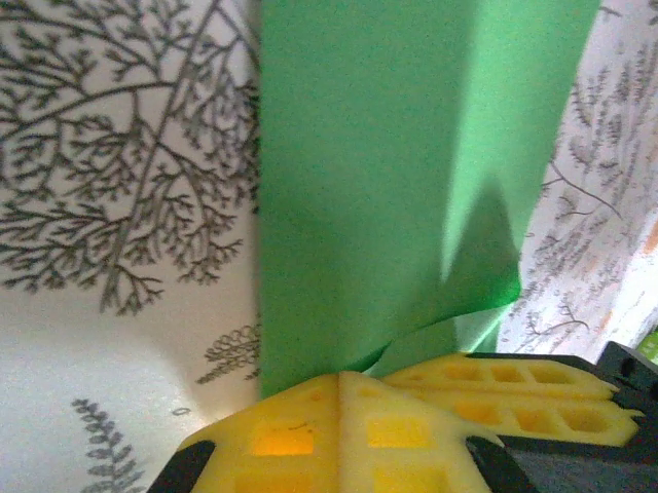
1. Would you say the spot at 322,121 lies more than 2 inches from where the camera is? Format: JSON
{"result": true}
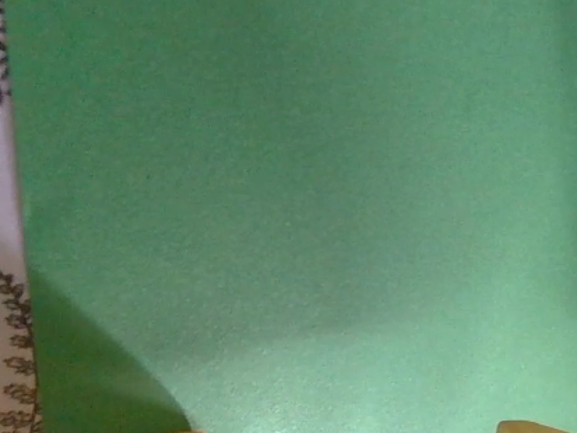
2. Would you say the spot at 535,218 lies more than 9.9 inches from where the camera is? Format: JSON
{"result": false}
